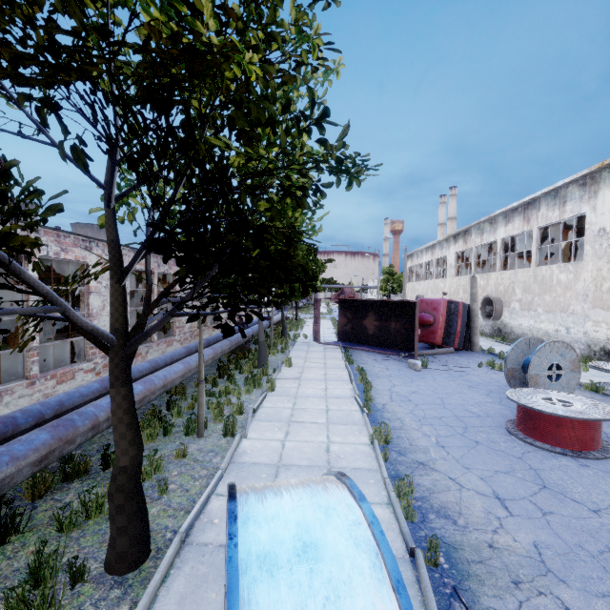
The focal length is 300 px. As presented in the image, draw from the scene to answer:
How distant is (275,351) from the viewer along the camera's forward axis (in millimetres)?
16391

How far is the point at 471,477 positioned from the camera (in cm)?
580

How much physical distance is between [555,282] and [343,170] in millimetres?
20910

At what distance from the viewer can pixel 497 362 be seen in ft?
52.1

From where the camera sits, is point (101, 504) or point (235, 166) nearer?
point (235, 166)

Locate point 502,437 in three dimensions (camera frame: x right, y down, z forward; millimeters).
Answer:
(4848, 3236, 7477)

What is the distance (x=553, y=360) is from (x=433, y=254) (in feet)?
102

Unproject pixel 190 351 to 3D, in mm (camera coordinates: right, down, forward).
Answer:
(-4392, 1768, 11664)

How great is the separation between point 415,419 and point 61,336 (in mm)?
23562

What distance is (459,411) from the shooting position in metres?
9.09

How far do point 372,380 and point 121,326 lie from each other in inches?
398

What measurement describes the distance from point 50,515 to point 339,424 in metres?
5.86

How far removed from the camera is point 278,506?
6.44 feet

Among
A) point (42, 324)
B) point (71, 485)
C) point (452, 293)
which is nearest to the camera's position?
point (71, 485)

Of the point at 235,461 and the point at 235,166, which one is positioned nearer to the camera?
the point at 235,166

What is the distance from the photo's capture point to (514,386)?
10398mm

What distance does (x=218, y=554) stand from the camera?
3.99 metres

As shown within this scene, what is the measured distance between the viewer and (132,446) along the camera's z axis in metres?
3.72

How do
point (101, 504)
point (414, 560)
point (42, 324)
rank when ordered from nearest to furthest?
1. point (414, 560)
2. point (101, 504)
3. point (42, 324)

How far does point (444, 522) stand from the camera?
462 cm

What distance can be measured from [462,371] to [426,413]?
6110mm

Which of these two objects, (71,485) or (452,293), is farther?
(452,293)

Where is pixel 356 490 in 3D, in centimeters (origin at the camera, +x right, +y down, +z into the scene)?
(36, 128, 210)
